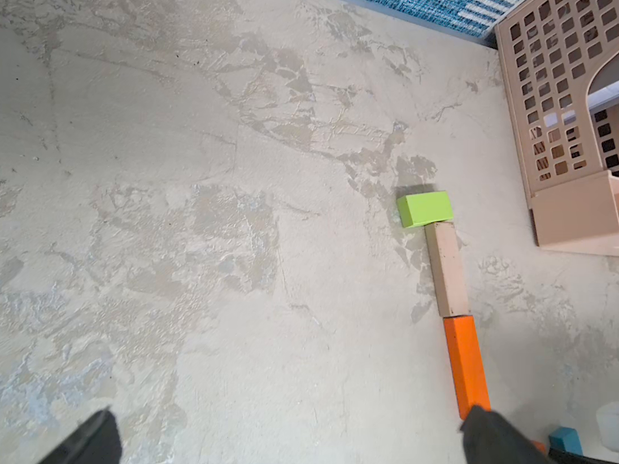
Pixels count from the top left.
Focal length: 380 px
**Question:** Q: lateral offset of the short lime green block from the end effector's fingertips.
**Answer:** Roughly 11.7 cm right.

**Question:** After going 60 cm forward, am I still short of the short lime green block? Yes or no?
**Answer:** No.

